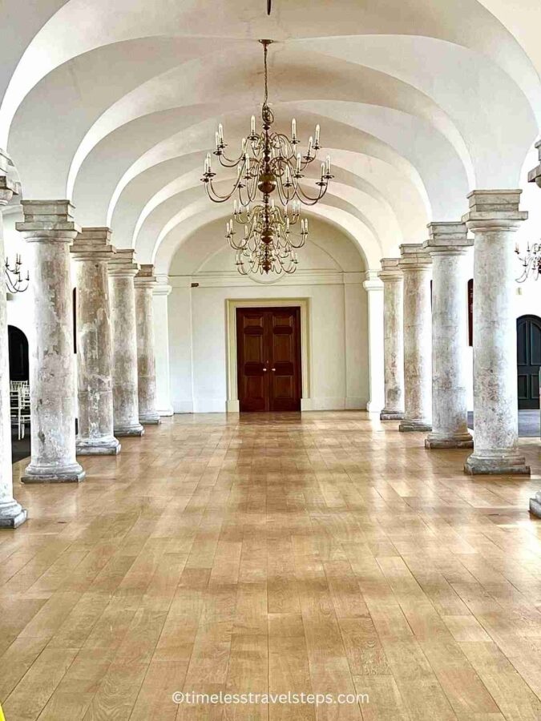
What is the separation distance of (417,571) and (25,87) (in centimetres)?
537

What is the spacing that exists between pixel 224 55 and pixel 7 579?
245 inches

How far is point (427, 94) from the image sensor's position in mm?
10234

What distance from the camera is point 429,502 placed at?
357 inches

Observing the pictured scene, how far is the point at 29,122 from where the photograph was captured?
406 inches

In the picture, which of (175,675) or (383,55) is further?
(383,55)

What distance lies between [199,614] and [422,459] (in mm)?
7502

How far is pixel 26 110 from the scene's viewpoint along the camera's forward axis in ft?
33.3

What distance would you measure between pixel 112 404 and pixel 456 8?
903 cm

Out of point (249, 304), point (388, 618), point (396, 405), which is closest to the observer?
point (388, 618)

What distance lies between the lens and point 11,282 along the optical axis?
18672 mm

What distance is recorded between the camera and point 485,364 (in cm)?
1064

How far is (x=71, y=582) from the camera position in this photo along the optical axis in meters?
6.13

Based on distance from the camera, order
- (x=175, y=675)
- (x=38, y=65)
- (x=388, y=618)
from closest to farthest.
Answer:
(x=175, y=675) → (x=388, y=618) → (x=38, y=65)

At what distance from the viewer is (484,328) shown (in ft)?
34.9

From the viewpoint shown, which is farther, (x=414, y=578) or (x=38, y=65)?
(x=38, y=65)

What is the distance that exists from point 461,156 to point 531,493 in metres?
4.09

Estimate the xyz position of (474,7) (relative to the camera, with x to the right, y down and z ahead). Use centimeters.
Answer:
(164, -283, 752)

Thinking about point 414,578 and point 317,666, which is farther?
point 414,578

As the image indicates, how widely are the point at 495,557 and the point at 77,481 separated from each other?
5723mm

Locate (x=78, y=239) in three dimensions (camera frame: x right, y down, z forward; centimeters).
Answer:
(-269, -170, 1312)

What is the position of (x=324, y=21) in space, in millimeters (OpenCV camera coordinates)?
(497, -3140, 8680)

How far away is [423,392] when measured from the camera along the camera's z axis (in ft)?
53.2
